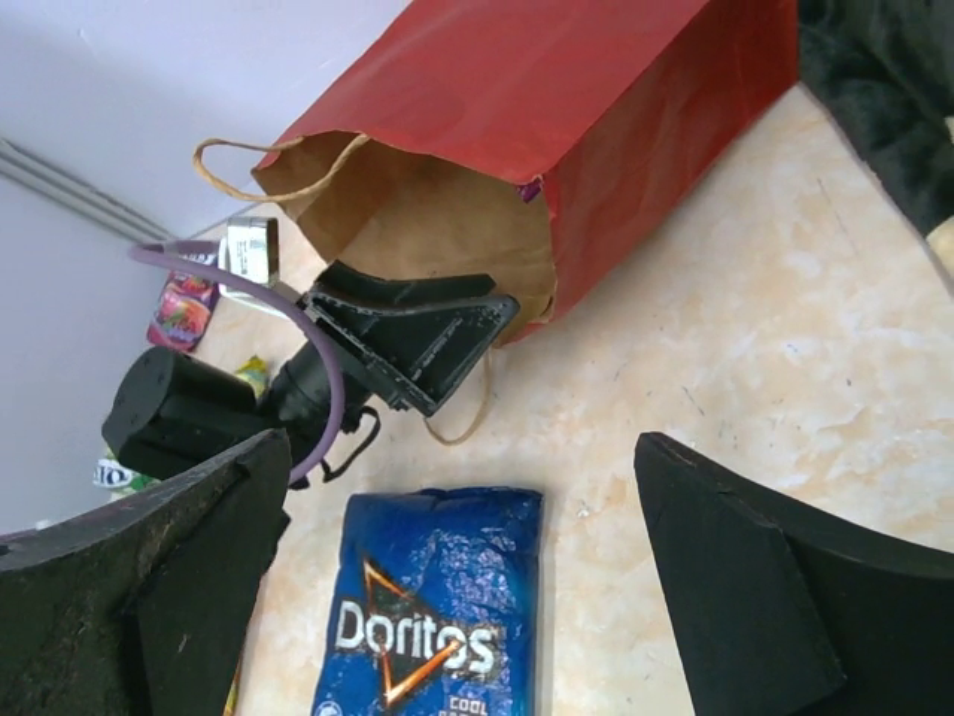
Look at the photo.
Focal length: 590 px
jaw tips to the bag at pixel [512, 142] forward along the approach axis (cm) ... 18
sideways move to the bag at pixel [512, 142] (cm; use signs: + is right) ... 2
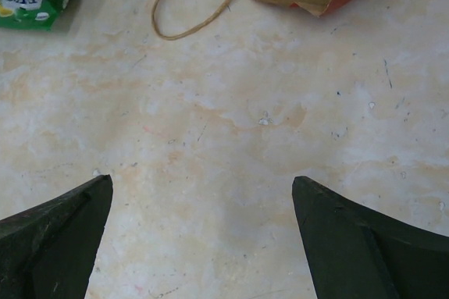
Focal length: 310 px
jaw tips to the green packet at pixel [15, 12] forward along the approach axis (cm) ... 26
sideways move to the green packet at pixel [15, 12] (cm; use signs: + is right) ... -22
